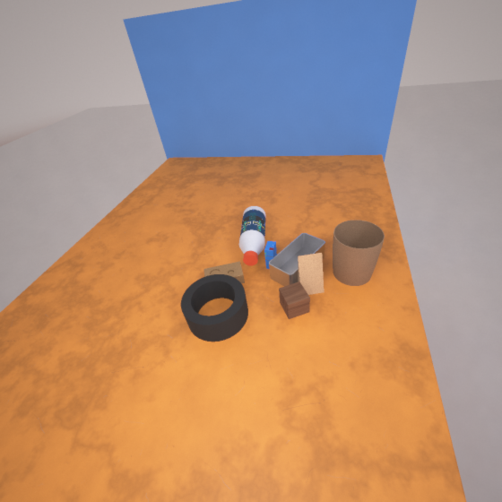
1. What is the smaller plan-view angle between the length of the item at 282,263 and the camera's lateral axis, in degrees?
47
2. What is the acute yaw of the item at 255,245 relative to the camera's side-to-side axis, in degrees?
87
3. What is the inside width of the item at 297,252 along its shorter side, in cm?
5.2
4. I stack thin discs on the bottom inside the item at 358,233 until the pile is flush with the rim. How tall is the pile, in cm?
9.3
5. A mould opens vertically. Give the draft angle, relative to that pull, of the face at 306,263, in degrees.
19
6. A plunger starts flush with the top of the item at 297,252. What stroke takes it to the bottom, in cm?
3.8
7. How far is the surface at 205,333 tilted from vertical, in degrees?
0
